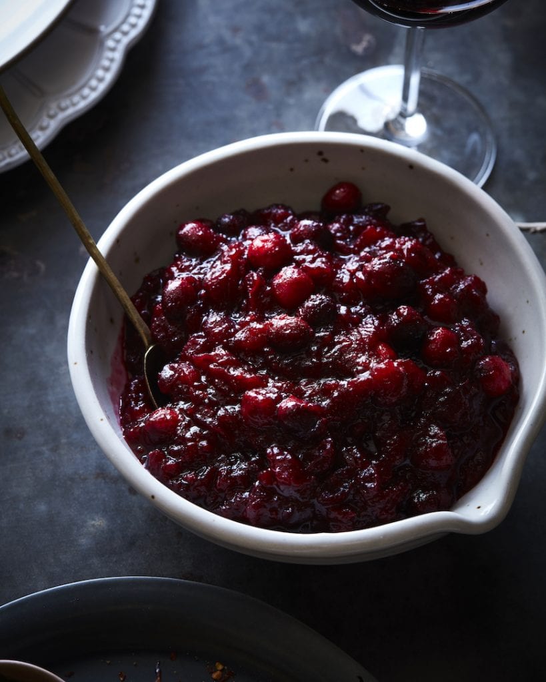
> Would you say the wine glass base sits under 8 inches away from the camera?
no
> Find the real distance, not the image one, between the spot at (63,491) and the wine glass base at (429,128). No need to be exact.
about 9 inches
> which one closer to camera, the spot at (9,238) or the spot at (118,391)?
the spot at (118,391)
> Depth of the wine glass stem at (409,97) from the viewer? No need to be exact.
about 19 inches
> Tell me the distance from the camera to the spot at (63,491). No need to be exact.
about 18 inches
